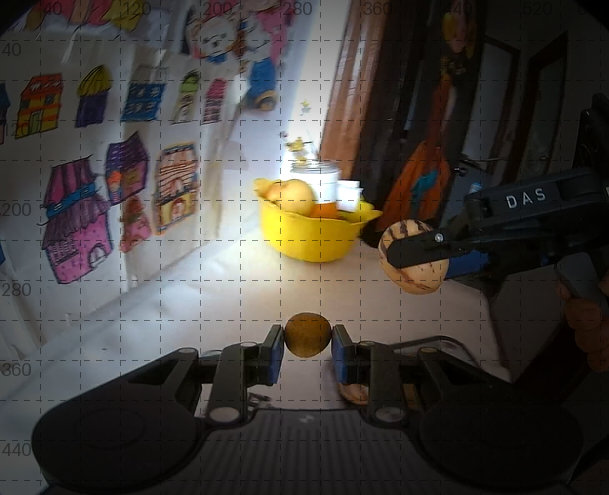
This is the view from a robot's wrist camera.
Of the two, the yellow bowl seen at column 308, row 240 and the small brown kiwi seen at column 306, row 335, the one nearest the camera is the small brown kiwi.
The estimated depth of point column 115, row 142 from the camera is 7.8 inches.
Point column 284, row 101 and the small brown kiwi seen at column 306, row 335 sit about 18.5 inches from each other.
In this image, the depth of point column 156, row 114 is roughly 9.1 inches.
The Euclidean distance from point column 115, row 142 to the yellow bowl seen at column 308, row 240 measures 11.7 inches.
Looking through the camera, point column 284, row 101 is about 18.2 inches away.
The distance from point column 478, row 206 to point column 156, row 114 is 11.5 inches.
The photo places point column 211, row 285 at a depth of 14.6 inches.
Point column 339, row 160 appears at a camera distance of 21.1 inches.
